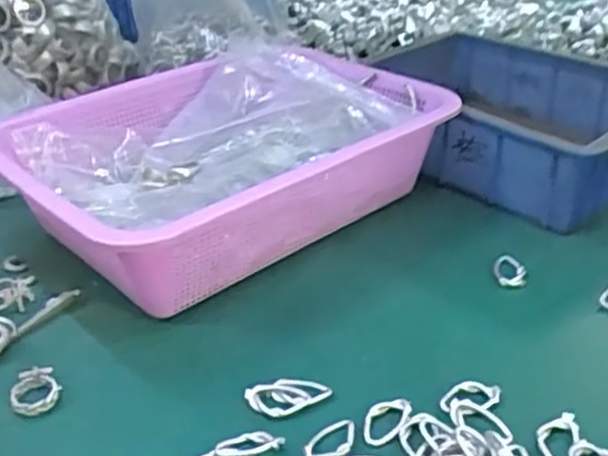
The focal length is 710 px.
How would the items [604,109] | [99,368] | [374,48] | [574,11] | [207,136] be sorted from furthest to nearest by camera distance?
[374,48]
[574,11]
[604,109]
[207,136]
[99,368]

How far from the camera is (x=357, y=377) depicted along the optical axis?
38.9 cm

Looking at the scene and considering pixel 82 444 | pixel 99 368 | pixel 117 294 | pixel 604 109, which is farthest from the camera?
pixel 604 109

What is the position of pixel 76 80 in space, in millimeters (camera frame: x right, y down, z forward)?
(-200, -130, 623)

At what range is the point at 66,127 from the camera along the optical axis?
19.98 inches

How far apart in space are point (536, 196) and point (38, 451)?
36.5 centimetres

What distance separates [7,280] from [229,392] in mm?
191

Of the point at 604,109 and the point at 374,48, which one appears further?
the point at 374,48

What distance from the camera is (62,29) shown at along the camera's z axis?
23.23 inches

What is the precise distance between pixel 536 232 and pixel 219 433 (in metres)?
0.28

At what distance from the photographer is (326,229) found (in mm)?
501

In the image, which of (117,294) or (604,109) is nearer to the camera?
(117,294)

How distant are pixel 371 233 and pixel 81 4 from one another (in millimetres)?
320

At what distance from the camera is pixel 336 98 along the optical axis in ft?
1.76

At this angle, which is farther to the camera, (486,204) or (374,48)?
(374,48)

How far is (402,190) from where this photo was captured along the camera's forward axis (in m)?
0.55

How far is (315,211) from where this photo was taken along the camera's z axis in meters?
0.47

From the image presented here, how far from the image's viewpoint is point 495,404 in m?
0.37

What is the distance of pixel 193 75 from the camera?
23.54 inches

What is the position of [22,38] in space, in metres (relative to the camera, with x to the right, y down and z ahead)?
(-0.230, -0.155, 0.576)

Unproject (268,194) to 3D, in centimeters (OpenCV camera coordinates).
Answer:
(-2.1, -2.0, 41.4)

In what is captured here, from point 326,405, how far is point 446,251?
0.544 feet

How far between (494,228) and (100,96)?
0.31 metres
